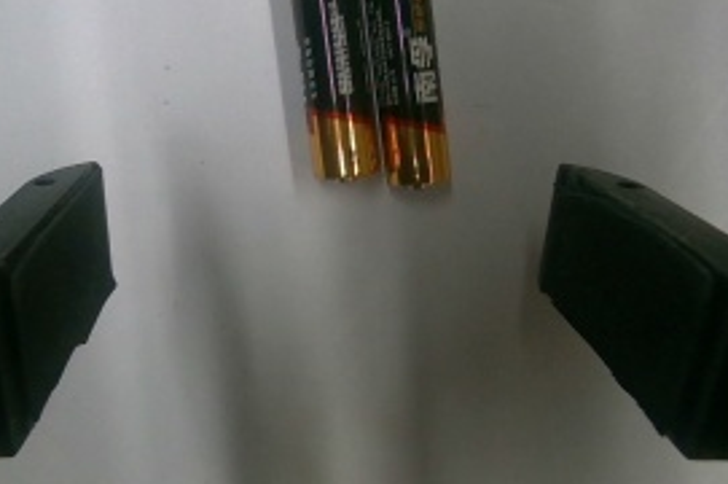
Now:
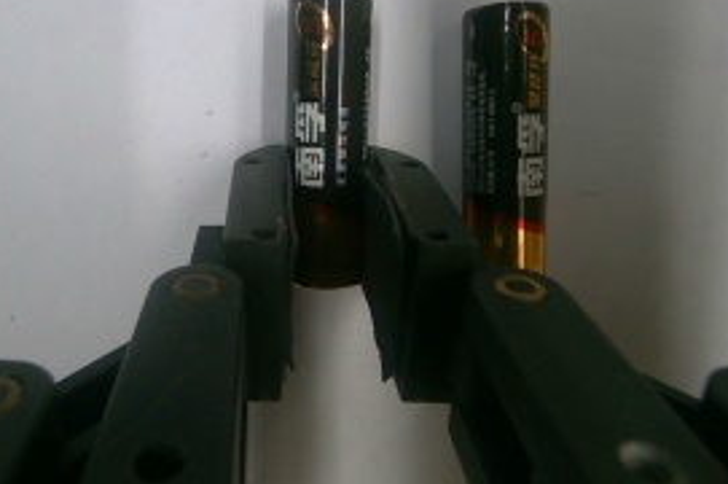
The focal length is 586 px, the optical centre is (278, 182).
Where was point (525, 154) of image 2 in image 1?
[418, 69]
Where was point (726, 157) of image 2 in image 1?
[589, 66]
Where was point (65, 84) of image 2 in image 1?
[46, 55]
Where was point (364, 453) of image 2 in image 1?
[325, 344]
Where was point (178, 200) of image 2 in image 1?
[148, 143]
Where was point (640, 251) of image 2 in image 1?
[531, 150]
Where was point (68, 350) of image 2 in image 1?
hidden
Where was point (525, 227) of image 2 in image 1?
[428, 128]
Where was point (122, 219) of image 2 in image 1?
[102, 163]
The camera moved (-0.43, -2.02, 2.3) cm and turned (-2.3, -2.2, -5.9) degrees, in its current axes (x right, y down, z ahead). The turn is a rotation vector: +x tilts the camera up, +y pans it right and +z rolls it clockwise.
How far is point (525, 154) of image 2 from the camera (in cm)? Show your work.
Match in image 1: (418, 69)
Lens distortion: small
With the camera's turn undone = (418, 69) rotated by (2.3, 2.2, 5.9) degrees = (456, 60)
Shift in y = 60 - 154 = -94 px
Pixels from centre = 60 - 182 = -122 px
Depth = (focal length * move down - pixels from centre * move ahead) / shift = (586 * (-2.02) - (-122) * 2.3) / (-94) = (-1183.72 - (-280.6)) / (-94) = -903.12 / (-94) = 9.6 cm
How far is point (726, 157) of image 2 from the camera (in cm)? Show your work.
Match in image 1: (589, 66)
Lens distortion: small
With the camera's turn undone = (589, 66) rotated by (2.3, 2.2, 5.9) degrees = (633, 73)
Shift in x = 633 - 726 = -93 px
Pixels from centre = 633 - 278 = 355 px
Depth = (focal length * move right - pixels from centre * move ahead) / shift = (586 * (-0.43) - 355 * 2.3) / (-93) = (-251.98 - 816.5) / (-93) = -1068.48 / (-93) = 11.5 cm
